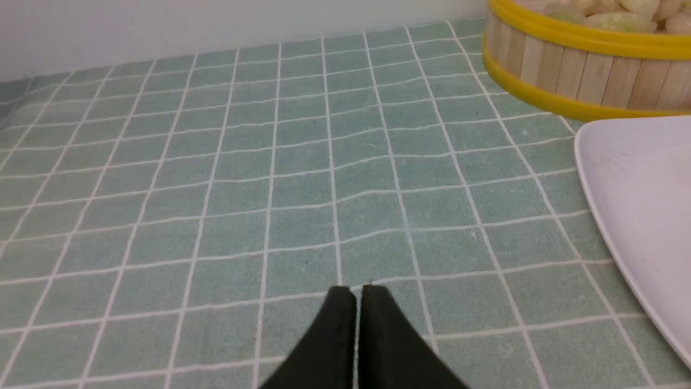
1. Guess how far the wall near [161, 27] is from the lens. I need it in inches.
About 21.0 in
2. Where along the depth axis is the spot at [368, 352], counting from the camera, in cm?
About 9.4 cm
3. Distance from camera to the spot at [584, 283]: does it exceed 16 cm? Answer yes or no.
Yes
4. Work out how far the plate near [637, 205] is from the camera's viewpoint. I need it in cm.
About 31.0 cm
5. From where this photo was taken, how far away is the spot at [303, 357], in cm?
About 8.3 cm
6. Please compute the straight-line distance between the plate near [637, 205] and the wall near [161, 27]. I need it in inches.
About 19.1 in
